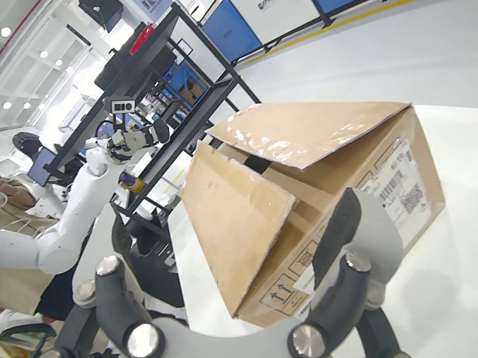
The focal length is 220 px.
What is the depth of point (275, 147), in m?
0.231
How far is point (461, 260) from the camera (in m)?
0.221
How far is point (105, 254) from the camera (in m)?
0.084
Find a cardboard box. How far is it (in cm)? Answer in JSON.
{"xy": [258, 226], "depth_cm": 20.0}
